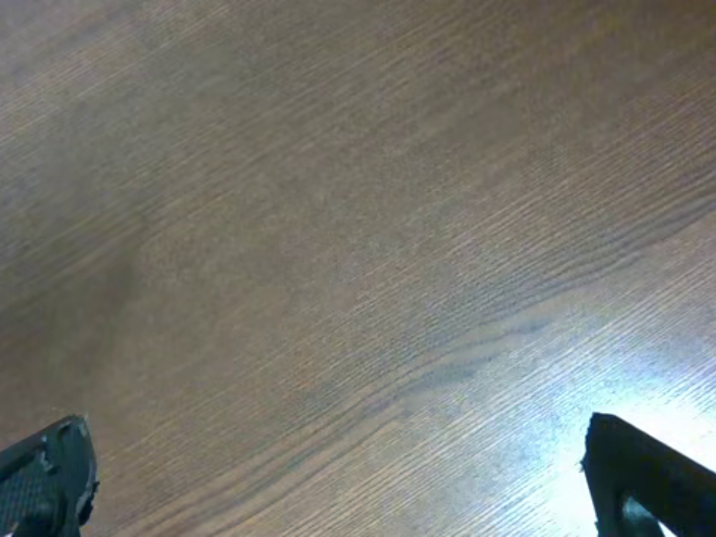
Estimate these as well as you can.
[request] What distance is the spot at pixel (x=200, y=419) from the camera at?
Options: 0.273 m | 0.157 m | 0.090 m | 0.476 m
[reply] 0.273 m
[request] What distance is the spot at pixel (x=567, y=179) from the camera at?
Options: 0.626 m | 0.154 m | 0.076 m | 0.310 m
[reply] 0.310 m
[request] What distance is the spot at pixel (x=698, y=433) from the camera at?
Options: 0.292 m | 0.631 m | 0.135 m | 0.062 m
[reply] 0.292 m
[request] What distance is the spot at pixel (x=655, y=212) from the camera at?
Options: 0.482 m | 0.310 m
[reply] 0.310 m
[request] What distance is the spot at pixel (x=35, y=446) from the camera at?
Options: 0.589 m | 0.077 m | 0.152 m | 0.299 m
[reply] 0.077 m
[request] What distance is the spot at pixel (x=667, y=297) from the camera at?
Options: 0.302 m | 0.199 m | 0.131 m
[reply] 0.302 m
